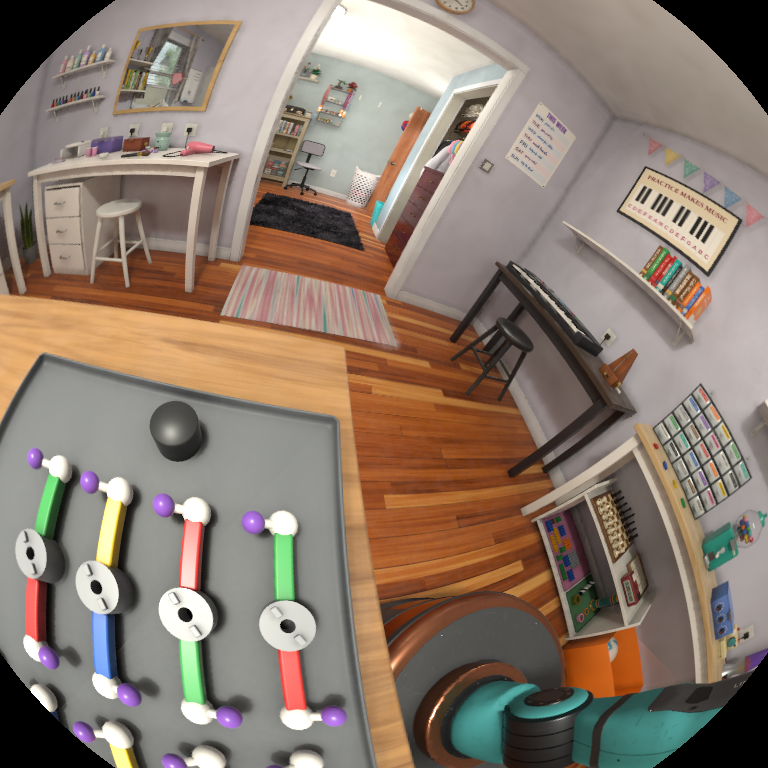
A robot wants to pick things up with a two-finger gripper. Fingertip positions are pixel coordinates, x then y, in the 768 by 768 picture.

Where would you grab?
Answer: [[92, 541], [136, 551]]

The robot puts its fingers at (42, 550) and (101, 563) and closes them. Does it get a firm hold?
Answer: No

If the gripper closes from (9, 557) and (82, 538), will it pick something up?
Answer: Yes

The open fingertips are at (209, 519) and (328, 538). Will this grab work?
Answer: Yes

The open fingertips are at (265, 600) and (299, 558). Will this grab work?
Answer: No

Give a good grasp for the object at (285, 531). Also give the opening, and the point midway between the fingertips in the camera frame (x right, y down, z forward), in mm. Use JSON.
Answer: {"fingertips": [[253, 582], [310, 576]], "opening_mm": 37, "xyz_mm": [-63, 122, 139]}

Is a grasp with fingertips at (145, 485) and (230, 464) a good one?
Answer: No

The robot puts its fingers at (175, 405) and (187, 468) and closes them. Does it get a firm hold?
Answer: Yes

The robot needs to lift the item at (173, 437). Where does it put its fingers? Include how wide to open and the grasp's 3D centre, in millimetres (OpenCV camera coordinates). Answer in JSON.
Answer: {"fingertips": [[143, 448], [212, 423]], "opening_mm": 60, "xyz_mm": [-152, 38, 167]}

